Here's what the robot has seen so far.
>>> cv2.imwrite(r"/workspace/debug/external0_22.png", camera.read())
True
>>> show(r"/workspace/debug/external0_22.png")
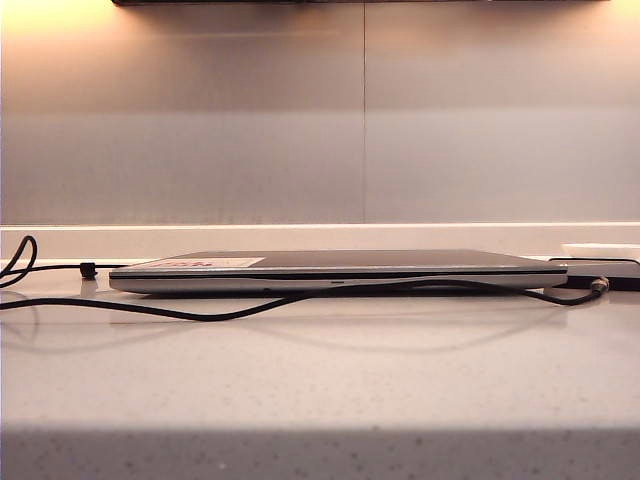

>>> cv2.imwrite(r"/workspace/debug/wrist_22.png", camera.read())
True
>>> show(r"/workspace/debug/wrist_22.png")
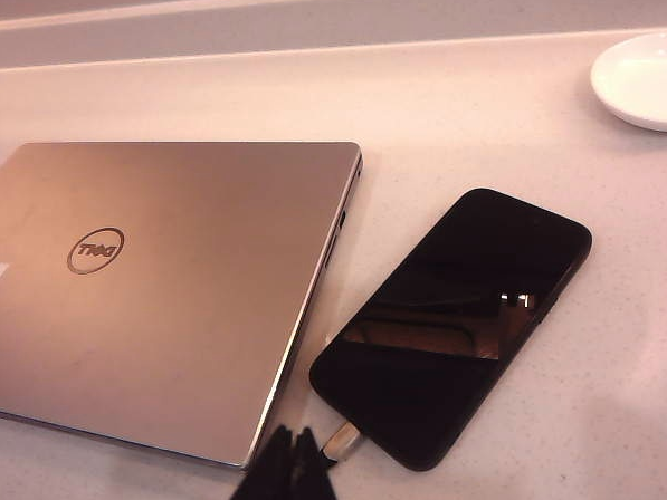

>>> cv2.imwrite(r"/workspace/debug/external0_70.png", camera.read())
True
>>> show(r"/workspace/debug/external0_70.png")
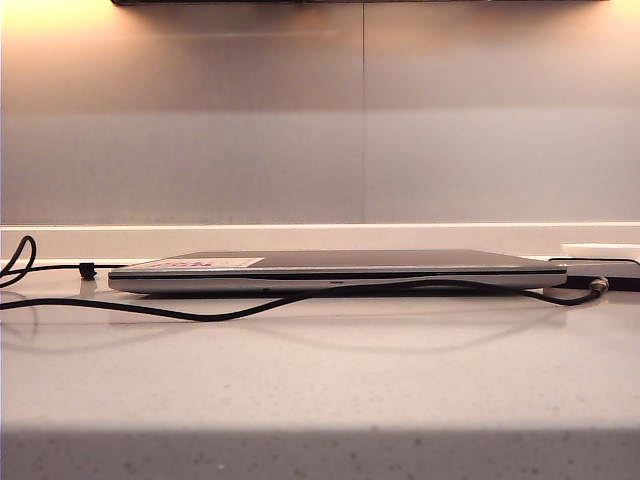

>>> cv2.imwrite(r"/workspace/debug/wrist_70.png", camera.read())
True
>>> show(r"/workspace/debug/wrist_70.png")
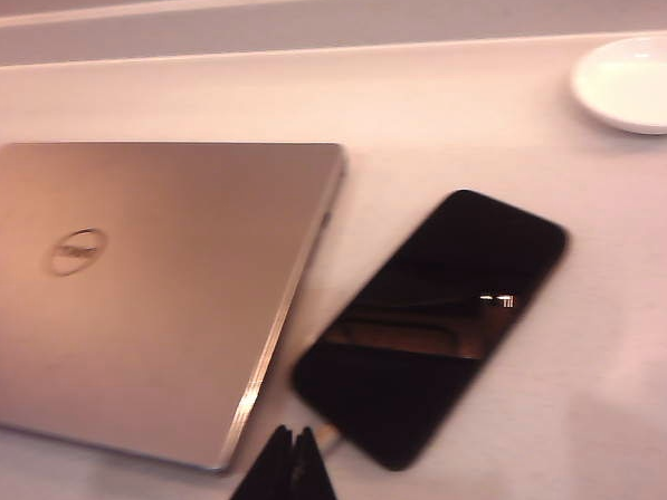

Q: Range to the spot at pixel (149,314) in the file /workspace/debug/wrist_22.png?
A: Around 30.3 cm.
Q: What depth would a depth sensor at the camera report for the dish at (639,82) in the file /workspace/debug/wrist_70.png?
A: Around 36.4 cm.
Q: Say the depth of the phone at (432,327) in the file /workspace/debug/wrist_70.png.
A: Around 26.8 cm.
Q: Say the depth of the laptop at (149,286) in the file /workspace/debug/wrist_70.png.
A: Around 31.3 cm.
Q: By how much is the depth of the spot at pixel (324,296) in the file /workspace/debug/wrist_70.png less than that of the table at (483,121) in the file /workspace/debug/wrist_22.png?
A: 7.2 cm.
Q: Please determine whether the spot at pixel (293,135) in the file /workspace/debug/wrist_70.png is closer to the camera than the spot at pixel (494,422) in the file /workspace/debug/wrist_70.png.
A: No.
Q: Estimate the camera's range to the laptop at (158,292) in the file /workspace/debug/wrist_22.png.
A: Around 31.3 cm.
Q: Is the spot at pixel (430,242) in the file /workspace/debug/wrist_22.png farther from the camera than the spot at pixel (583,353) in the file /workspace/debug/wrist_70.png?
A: Yes.
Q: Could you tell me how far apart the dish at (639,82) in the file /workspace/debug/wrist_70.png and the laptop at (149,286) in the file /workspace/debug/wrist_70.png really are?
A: Around 36.6 cm.
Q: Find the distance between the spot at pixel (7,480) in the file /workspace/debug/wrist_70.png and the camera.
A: Around 27.3 cm.
